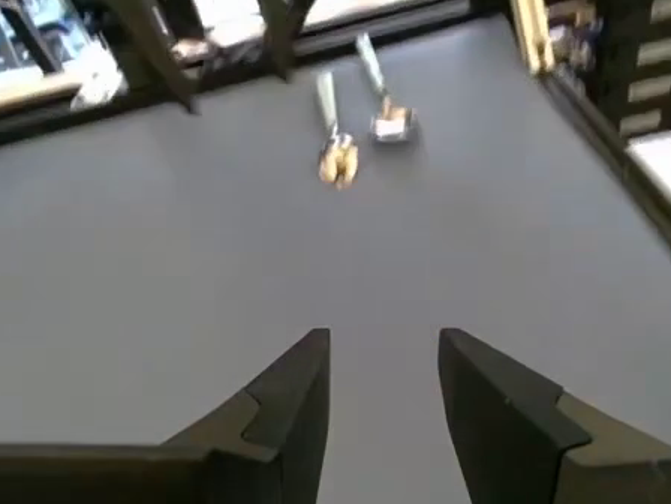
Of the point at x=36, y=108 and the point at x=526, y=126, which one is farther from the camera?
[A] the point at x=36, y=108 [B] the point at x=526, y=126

[A]

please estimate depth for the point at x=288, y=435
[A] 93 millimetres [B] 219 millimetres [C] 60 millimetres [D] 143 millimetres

[C]

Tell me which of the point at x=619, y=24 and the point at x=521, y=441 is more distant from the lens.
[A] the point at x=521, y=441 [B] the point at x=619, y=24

[B]

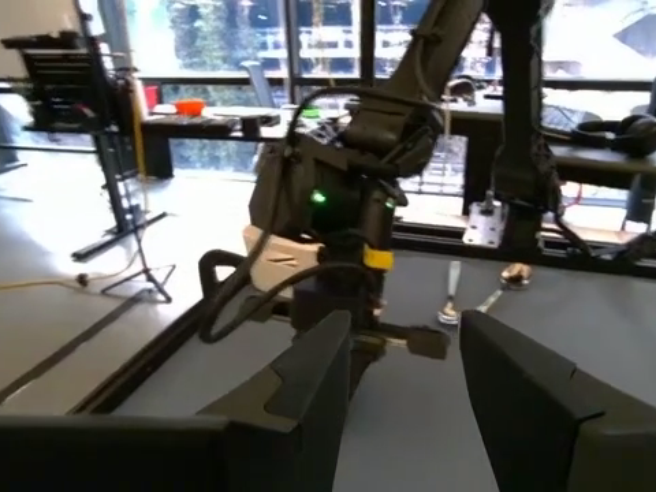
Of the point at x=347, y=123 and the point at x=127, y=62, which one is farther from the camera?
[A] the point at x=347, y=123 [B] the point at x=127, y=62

[B]

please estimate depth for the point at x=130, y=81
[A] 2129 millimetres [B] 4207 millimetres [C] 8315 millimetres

[A]

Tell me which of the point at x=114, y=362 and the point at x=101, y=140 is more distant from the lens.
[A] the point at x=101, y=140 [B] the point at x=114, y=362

[A]

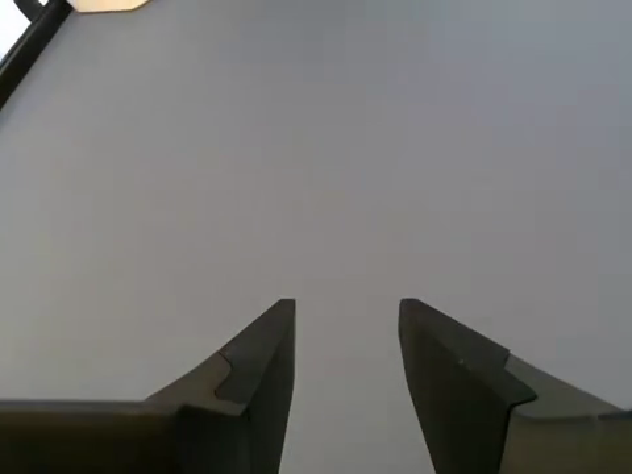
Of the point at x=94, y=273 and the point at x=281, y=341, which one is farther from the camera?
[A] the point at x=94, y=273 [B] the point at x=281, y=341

[A]

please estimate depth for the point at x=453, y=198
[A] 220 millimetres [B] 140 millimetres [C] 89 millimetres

[A]

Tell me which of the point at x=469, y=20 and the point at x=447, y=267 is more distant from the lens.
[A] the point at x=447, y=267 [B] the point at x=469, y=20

[B]

